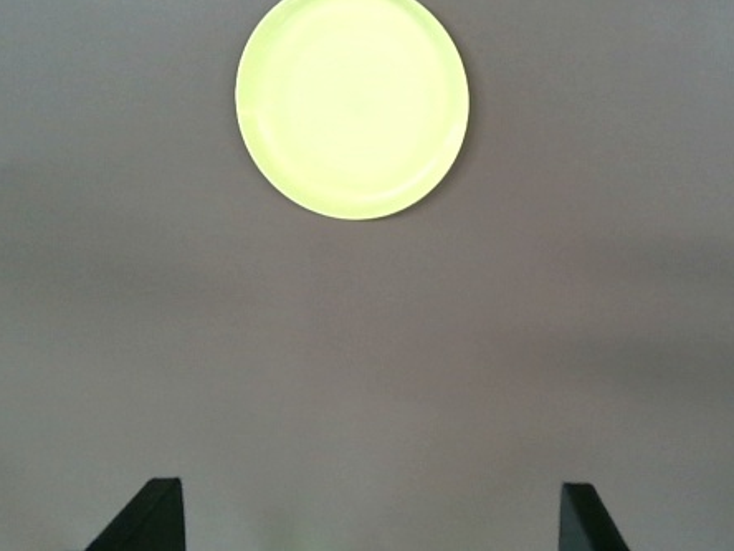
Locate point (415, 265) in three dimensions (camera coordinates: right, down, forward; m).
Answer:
(0.043, -0.009, 0.557)

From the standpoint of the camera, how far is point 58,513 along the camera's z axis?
27.38 inches

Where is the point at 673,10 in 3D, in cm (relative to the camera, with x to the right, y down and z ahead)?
(23.4, -20.2, 46.4)

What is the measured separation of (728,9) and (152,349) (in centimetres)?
57.0

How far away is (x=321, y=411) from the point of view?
61.5 centimetres

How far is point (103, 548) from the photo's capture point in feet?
0.405

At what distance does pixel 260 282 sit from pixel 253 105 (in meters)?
0.155

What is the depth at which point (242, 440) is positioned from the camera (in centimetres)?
63.7

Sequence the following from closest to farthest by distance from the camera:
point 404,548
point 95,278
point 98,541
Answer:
point 98,541 < point 95,278 < point 404,548

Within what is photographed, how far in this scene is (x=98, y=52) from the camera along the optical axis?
539mm

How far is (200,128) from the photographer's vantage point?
0.547 metres

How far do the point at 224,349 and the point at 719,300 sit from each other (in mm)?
446

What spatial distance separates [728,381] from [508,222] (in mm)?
248

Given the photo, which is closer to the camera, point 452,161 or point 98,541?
point 98,541

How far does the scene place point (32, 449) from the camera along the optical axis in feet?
2.211

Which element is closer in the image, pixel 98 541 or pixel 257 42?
pixel 98 541

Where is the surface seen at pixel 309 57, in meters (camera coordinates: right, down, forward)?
(-0.044, -0.173, 0.509)

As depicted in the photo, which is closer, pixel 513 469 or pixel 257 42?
pixel 257 42

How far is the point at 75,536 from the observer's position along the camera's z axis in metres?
0.702

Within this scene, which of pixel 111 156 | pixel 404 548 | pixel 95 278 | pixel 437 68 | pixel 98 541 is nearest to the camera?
pixel 98 541

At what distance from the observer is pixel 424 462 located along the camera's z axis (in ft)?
2.024

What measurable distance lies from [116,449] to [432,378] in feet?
1.073

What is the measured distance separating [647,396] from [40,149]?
579 mm
